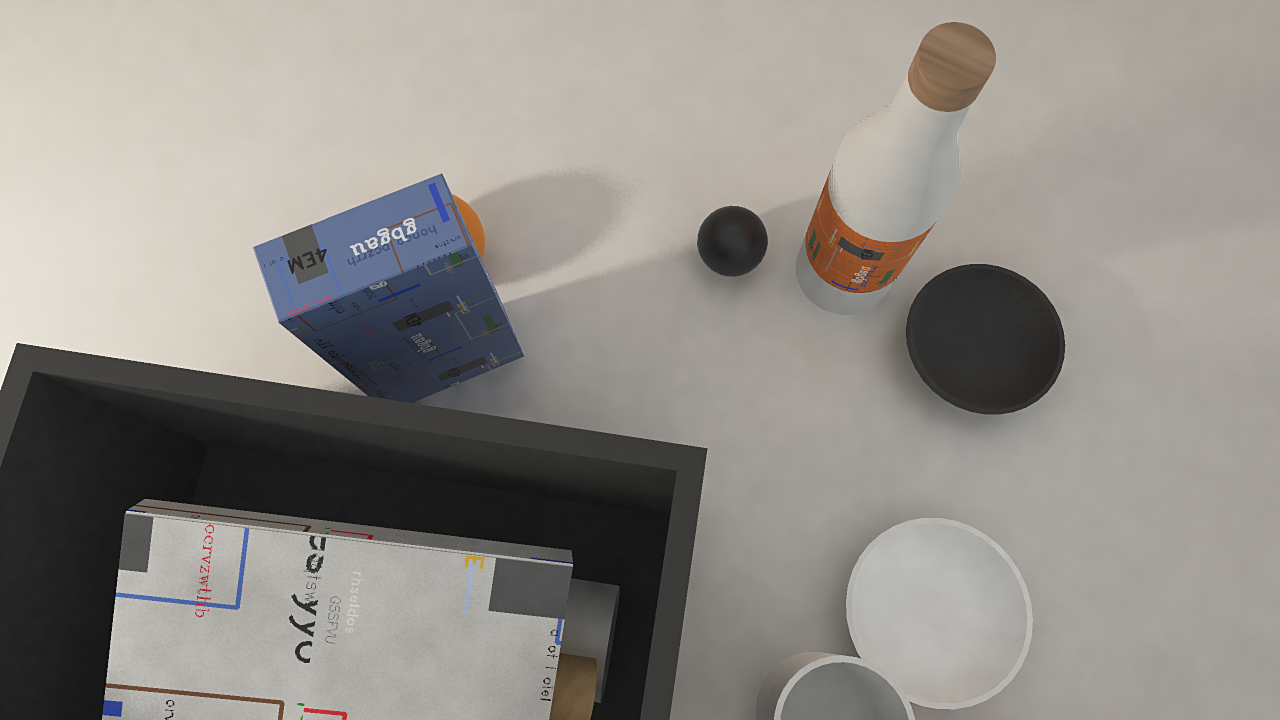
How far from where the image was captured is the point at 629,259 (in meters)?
0.599

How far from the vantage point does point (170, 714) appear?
401mm

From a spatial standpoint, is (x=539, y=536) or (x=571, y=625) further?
(x=539, y=536)

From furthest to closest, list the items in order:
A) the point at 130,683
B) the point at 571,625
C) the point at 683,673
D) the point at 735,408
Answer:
the point at 735,408
the point at 683,673
the point at 571,625
the point at 130,683

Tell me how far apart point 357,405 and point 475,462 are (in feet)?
0.259

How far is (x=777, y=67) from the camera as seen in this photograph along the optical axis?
0.635m

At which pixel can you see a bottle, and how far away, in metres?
(894, 175), 0.432 metres

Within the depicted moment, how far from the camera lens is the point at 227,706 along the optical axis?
403mm

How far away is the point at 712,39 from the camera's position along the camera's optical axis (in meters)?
0.641

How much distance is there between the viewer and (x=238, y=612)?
399 millimetres

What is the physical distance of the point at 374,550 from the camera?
0.402 m

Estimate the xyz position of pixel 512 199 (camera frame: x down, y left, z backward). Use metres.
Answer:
(-0.103, 0.082, -0.611)

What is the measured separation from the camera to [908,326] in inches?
22.02

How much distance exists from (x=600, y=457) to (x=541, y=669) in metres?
0.101

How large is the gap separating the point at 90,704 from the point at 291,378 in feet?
0.661

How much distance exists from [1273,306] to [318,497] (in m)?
0.589

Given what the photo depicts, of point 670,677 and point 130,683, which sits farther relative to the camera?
point 130,683

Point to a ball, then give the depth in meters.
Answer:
(732, 241), 0.557 meters

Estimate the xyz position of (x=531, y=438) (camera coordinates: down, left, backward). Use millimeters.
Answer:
(33, 45, -396)
